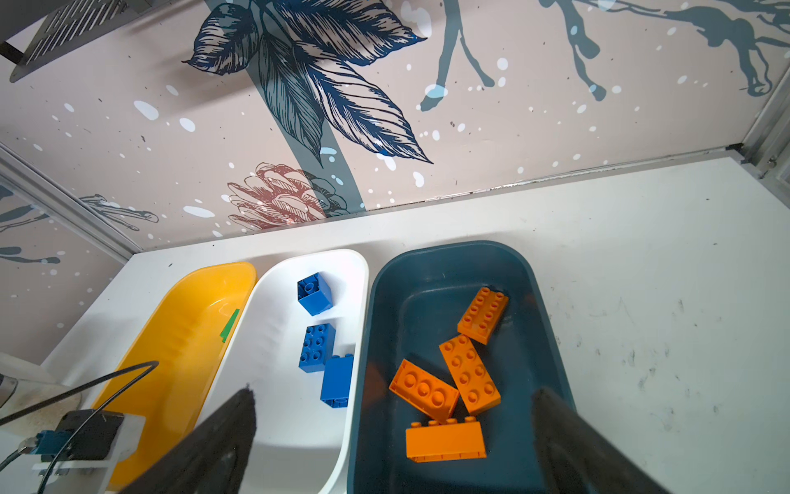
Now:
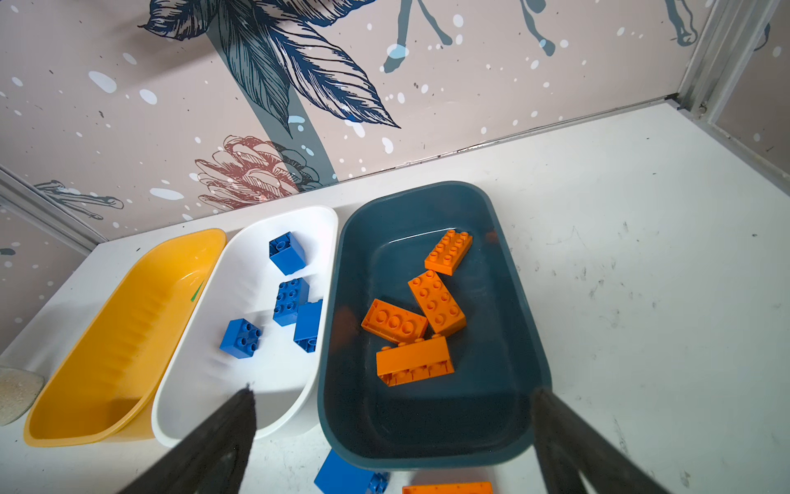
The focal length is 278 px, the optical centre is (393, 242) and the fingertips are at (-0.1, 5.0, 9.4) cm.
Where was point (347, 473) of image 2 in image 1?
out of view
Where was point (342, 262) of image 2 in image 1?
[373, 322]
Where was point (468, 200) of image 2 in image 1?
[504, 261]
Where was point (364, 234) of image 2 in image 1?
[395, 285]
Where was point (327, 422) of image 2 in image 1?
out of view
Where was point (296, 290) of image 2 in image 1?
[323, 337]
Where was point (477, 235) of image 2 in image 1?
[513, 296]
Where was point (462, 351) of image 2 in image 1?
[495, 431]
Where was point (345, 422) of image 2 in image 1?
out of view
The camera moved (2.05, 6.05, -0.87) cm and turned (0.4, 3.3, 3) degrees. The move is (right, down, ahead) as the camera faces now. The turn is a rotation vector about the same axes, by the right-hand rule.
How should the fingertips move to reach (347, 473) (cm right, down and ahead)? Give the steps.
In image 1: out of view, so can't triangulate
Depth by eye ≈ 20.3 cm
Right of the camera ≈ -3.4 cm
Down from the camera ≈ 15.8 cm
From the fingertips = (right, down, depth) - fingertips = (-3.4, 15.8, 20.3) - (-0.1, 5.0, 9.4) = (-3.3, 10.8, 10.9) cm
Between the fingers? no
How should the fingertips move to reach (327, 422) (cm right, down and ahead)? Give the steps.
In image 1: out of view, so can't triangulate
Depth by eye ≈ 19.4 cm
Right of the camera ≈ -4.7 cm
Down from the camera ≈ 11.8 cm
From the fingertips = (right, down, depth) - fingertips = (-4.7, 11.8, 19.4) - (-0.1, 5.0, 9.4) = (-4.6, 6.8, 10.0) cm
Between the fingers? no
